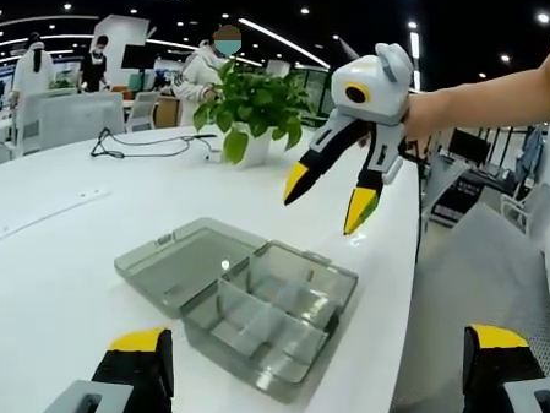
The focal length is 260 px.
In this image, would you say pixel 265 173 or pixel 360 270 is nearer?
pixel 360 270

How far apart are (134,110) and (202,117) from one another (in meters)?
2.181

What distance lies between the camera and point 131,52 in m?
2.649

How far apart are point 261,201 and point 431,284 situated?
1.182 ft

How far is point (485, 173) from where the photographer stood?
2.179 metres

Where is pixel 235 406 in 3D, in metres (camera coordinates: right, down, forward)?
(-0.038, 0.155, 0.157)

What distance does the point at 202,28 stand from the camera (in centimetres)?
435.6

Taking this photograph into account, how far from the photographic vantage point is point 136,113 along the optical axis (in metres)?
2.316

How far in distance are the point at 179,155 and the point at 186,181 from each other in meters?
0.249

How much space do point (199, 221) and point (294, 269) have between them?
153 mm

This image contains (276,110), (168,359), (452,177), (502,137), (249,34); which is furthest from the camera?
(249,34)

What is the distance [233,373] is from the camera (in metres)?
0.186

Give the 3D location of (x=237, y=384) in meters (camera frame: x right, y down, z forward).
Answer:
(-0.038, 0.146, 0.178)

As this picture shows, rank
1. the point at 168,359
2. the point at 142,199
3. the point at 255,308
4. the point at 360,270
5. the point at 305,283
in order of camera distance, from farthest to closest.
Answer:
the point at 142,199 → the point at 360,270 → the point at 305,283 → the point at 255,308 → the point at 168,359

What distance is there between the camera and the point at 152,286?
0.232 metres

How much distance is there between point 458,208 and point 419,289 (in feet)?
9.110

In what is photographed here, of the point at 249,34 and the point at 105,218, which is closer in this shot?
the point at 105,218

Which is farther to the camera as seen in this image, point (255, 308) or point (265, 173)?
point (265, 173)

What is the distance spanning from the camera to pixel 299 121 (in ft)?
2.266

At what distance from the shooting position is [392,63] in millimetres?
204

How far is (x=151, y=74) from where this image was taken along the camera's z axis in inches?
121.57

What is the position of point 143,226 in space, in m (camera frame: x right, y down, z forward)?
(-0.212, 0.029, 0.376)

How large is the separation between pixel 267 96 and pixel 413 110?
45.5cm
